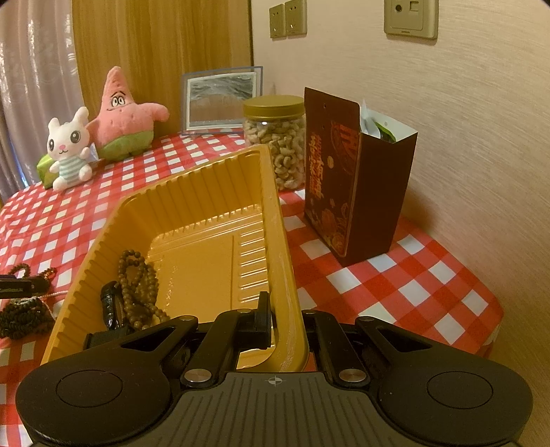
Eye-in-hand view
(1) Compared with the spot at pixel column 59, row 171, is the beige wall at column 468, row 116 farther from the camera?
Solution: No
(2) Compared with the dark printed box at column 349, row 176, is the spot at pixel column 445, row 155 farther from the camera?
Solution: Yes
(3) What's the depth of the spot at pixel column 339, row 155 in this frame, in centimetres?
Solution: 22
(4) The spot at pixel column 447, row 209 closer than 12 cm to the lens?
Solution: No
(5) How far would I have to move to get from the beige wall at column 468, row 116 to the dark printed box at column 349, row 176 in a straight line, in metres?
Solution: 0.16
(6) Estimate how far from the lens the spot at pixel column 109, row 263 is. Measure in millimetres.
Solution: 216
